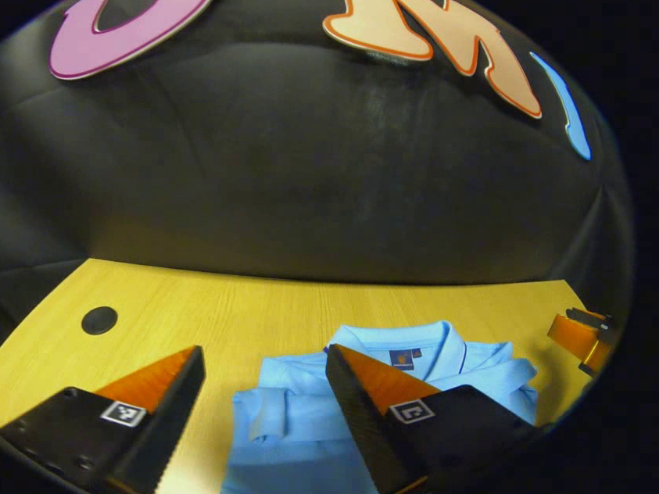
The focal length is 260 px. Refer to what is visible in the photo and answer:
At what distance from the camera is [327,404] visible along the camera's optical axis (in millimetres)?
170

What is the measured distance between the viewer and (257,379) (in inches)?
7.63

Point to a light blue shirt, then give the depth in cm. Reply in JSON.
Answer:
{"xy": [303, 434], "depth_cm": 14.2}

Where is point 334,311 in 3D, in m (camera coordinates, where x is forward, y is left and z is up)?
(0.299, -0.008, -0.089)

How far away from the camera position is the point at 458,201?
27.0 cm

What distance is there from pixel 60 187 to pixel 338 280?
15.92 inches

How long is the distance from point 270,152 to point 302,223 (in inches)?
3.68

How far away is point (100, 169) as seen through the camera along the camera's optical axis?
17.2 centimetres

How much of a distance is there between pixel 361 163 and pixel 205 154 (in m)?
0.148

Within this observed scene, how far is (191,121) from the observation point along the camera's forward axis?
173mm

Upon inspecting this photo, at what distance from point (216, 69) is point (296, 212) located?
0.591ft

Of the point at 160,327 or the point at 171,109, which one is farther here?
the point at 160,327

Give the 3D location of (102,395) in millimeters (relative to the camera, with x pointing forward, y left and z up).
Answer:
(50, 84, -71)

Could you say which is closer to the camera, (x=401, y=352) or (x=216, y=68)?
(x=216, y=68)

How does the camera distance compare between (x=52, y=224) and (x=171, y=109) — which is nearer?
(x=171, y=109)

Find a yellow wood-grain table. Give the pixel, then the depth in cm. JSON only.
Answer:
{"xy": [249, 309], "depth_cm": 27.3}

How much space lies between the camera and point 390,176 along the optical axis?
24.2cm

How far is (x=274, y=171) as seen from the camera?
0.728 feet

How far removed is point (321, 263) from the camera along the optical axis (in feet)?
1.011
